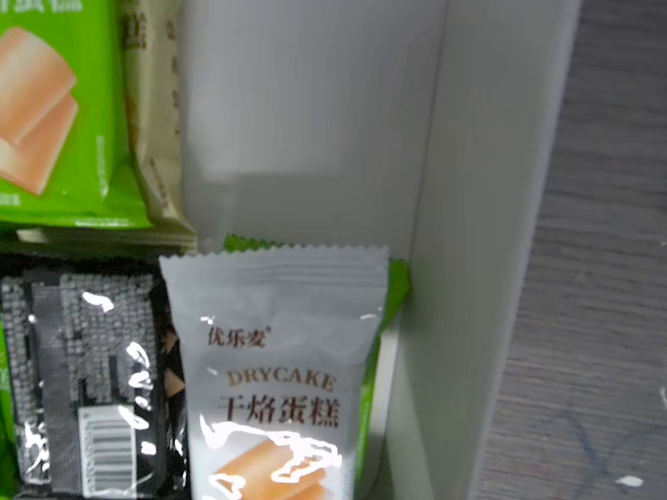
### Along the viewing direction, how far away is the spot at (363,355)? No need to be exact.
Estimated at 11 cm.

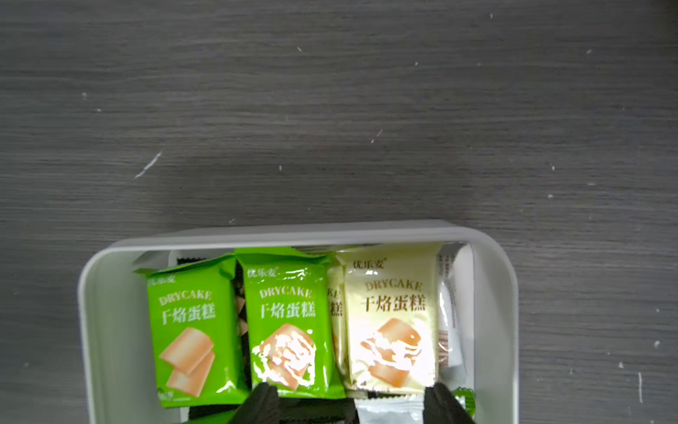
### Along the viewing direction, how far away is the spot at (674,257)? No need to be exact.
Estimated at 14 cm.

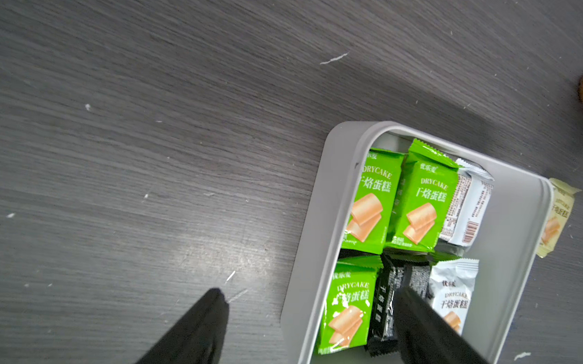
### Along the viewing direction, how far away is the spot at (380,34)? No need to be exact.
Estimated at 17 cm.

